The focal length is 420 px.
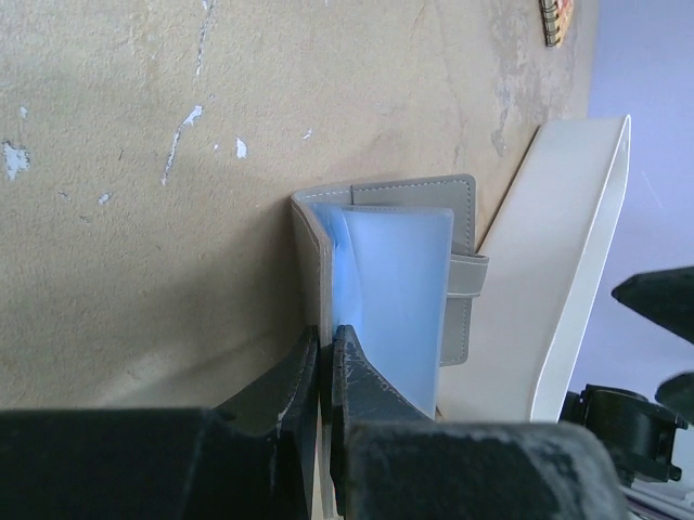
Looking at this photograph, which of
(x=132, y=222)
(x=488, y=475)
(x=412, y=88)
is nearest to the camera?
(x=488, y=475)

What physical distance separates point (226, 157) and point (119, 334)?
0.07m

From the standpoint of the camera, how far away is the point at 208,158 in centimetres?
15.0

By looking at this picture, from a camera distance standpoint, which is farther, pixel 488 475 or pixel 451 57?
pixel 451 57

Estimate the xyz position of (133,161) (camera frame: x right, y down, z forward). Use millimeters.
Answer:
(-68, -32, 130)

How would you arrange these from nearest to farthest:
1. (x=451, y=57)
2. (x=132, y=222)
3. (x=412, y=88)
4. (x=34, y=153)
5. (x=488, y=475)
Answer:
(x=488, y=475)
(x=34, y=153)
(x=132, y=222)
(x=412, y=88)
(x=451, y=57)

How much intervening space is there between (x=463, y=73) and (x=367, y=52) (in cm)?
11.3

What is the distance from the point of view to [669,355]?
2.113 feet

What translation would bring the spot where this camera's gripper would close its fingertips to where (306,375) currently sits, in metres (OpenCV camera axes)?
(-0.003, 0.001, -0.051)

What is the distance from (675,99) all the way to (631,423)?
17.98 inches

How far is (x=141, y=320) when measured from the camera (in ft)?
0.46

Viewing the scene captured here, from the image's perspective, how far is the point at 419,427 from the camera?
0.03 metres

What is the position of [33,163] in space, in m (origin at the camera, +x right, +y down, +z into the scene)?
(-0.084, -0.026, 0.110)

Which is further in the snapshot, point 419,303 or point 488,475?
point 419,303

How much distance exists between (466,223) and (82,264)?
0.511ft

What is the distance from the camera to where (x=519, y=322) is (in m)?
0.29

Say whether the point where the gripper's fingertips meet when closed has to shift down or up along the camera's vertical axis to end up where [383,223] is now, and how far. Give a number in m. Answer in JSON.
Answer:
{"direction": "up", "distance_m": 0.039}

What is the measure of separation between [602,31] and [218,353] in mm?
722

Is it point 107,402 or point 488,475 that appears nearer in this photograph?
point 488,475

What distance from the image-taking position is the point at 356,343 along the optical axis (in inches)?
4.81

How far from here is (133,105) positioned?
12.7 centimetres

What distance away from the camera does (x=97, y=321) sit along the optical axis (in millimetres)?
128

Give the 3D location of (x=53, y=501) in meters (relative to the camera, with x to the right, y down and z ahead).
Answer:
(-0.021, 0.016, 0.029)

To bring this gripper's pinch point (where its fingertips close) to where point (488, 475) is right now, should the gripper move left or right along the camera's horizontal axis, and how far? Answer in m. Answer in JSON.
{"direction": "right", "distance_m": 0.018}

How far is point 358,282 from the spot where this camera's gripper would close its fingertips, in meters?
0.02

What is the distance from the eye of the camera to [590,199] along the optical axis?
33.6cm

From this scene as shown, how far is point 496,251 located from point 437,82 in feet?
0.48
